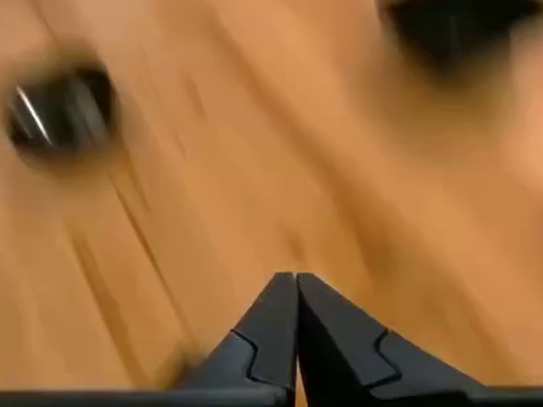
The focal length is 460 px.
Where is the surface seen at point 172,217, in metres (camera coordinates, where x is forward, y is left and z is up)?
(0.300, 0.065, -0.009)

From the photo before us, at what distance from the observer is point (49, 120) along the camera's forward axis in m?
0.338

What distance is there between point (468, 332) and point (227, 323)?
133 mm

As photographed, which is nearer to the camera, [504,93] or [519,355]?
[519,355]

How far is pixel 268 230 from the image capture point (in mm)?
285

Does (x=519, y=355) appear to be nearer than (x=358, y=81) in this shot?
Yes

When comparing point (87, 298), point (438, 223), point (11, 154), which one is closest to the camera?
point (438, 223)

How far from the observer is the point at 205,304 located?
0.898 feet

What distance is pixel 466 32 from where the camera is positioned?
1.010ft

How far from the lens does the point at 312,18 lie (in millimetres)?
342

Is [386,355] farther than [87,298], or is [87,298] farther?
[87,298]

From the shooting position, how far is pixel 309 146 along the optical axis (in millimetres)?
302

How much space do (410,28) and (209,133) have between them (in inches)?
6.13

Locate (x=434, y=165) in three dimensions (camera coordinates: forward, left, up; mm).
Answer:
(281, -100, 23)

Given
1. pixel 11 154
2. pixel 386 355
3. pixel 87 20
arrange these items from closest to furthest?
pixel 386 355 < pixel 11 154 < pixel 87 20

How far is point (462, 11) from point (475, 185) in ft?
0.419

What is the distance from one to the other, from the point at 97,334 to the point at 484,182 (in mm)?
253

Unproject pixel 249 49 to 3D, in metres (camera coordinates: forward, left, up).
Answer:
(0.342, 0.016, 0.114)

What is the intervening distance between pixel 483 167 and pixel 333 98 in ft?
0.344

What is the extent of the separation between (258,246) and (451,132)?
14.0cm

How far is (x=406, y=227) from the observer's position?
0.885 ft

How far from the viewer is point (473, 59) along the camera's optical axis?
0.991 feet

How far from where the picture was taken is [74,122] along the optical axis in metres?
0.337
